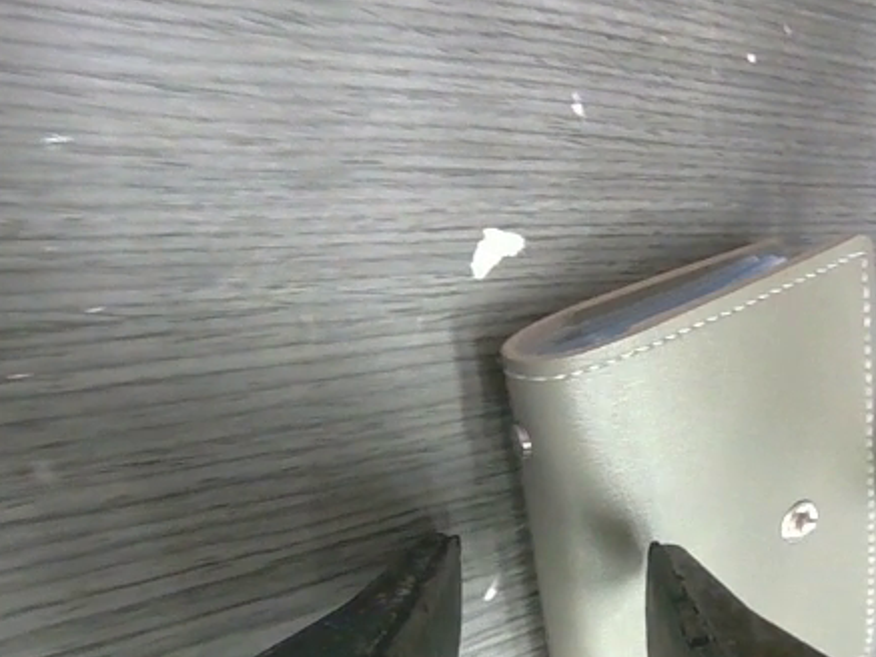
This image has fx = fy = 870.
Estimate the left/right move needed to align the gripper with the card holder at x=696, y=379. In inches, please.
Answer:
Right: 1.0 inches.
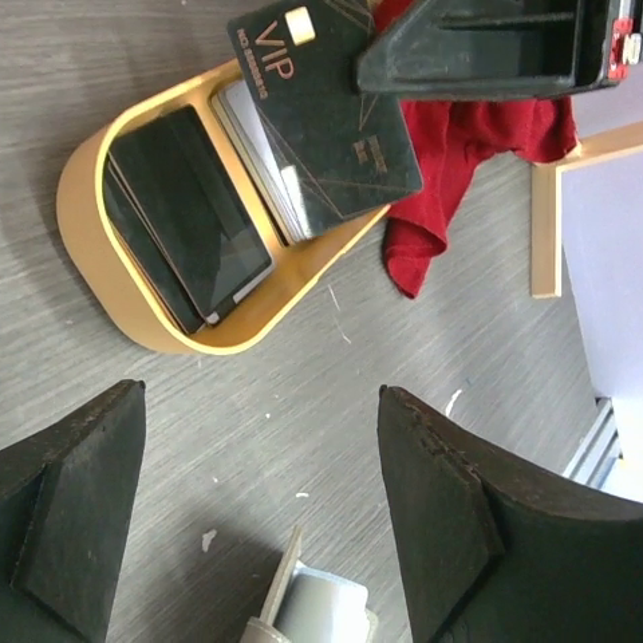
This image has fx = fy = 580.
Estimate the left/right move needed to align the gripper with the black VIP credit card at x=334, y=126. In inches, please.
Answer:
Right: 1.1 inches.
